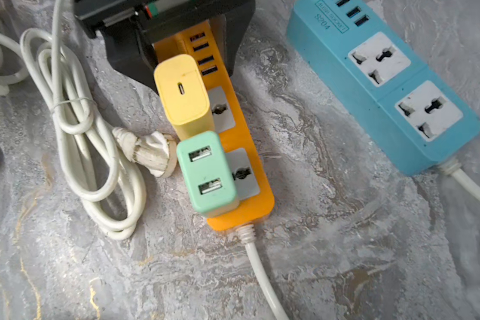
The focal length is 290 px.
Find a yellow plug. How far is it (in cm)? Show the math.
Pixel: (182, 92)
Endpoints: (162, 103), (205, 88)
Apparent size = √((205 − 162)² + (103 − 88)²) = 46 px
True size ≈ 2.8 cm
Distance from the camera = focal length × true size / apparent size = 290 × 2.8 / 46 = 17.7 cm
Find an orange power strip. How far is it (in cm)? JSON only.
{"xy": [194, 41], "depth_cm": 22.2}
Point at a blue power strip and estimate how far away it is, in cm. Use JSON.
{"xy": [408, 110], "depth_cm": 20.7}
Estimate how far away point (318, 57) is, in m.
0.24
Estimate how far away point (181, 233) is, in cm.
22.6
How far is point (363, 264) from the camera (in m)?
0.21
